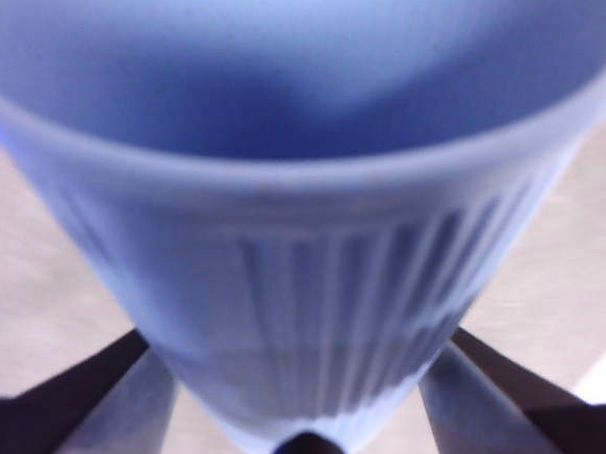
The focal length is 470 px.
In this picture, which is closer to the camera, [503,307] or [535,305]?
[503,307]

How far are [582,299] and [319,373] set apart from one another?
57.9 cm

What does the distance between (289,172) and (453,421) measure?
7.3 centimetres

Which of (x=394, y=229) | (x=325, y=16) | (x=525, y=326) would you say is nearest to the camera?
(x=394, y=229)

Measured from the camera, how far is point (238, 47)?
111mm

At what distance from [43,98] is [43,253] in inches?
5.10

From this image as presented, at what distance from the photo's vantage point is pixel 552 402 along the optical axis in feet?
0.269

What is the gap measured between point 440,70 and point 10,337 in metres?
0.193

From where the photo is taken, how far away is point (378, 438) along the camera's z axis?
377 millimetres

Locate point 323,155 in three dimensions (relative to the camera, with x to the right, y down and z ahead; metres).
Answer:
(0.005, -0.019, 0.127)

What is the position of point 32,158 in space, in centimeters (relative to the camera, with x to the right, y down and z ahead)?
(-4.3, -1.1, 7.4)

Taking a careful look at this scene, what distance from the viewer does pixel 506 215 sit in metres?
0.080

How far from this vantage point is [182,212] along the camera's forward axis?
0.067 meters

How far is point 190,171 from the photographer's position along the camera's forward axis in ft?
0.214

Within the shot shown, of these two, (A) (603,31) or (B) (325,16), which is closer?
(A) (603,31)

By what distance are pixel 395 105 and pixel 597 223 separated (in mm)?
500

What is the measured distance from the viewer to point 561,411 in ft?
0.236

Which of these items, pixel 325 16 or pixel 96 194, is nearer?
pixel 96 194

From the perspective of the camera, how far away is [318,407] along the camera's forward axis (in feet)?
0.294

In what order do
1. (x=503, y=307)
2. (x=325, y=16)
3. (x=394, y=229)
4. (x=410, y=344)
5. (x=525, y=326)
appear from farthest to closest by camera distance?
(x=525, y=326)
(x=503, y=307)
(x=325, y=16)
(x=410, y=344)
(x=394, y=229)

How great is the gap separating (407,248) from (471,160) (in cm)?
1.6

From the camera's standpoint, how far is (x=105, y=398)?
0.082m

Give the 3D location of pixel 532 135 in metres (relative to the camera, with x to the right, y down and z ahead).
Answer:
(0.038, -0.015, 0.078)
